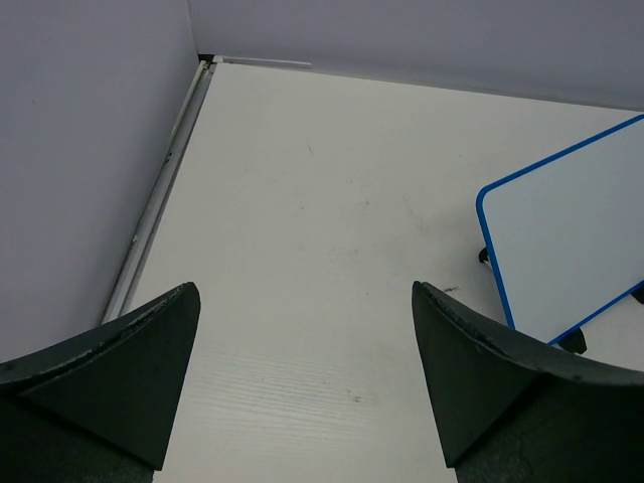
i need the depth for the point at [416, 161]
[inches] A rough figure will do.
25 in

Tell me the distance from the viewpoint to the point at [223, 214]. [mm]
561 mm

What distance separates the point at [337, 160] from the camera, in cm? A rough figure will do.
62 cm

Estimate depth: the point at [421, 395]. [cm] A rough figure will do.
45 cm

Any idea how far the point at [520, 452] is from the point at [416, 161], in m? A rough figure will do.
0.59 m

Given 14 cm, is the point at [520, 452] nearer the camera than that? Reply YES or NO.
YES

